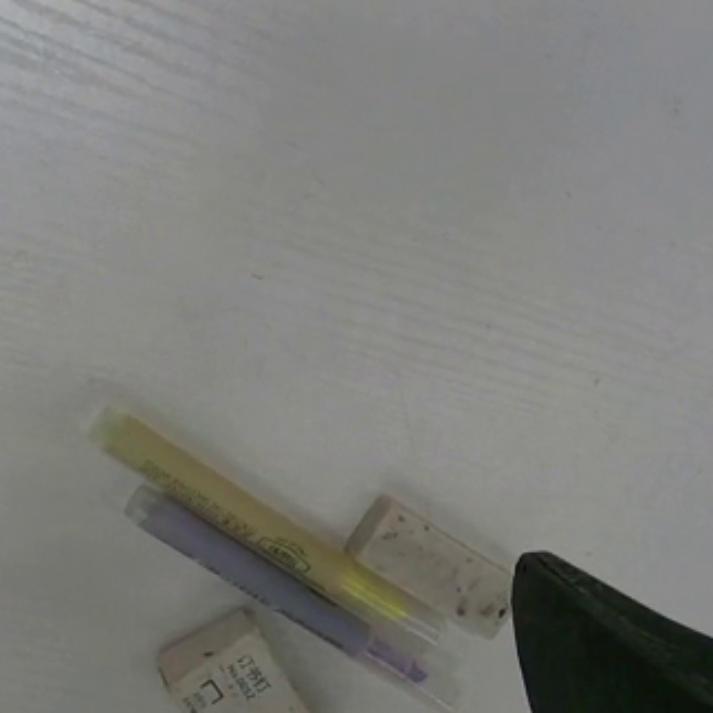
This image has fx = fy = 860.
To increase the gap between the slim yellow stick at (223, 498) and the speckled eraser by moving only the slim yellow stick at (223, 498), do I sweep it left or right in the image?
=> left
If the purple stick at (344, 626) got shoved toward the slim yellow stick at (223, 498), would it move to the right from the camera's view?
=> no
